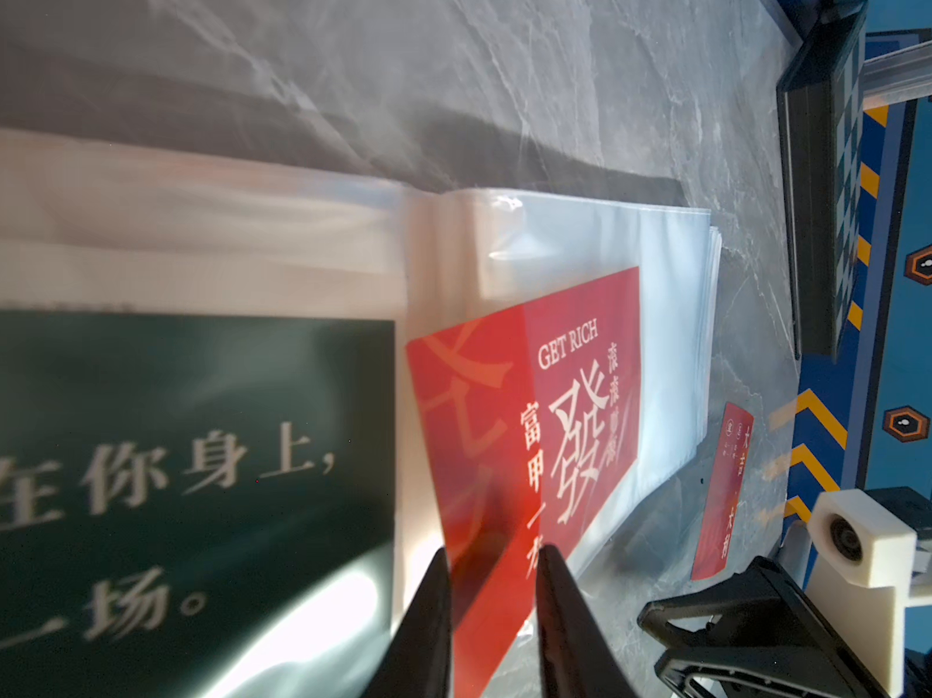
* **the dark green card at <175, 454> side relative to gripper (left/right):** Left.
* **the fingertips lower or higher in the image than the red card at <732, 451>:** Lower.
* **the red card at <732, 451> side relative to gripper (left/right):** Right.
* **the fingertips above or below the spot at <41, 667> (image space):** Above.
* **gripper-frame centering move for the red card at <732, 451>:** 8 in to the right, 6 in down.
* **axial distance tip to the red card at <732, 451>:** 9 in.
